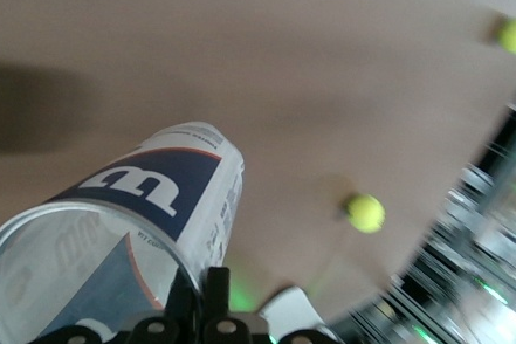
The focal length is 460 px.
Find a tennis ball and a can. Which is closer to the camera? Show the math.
Tennis ball: pixel (365, 213), depth ≈ 84.0 cm
Can: pixel (93, 258), depth ≈ 20.7 cm
Compare the depths: 20.7 < 84.0
Closer to the camera: can
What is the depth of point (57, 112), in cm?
38.3
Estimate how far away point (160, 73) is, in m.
0.429
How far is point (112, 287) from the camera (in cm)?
20.8
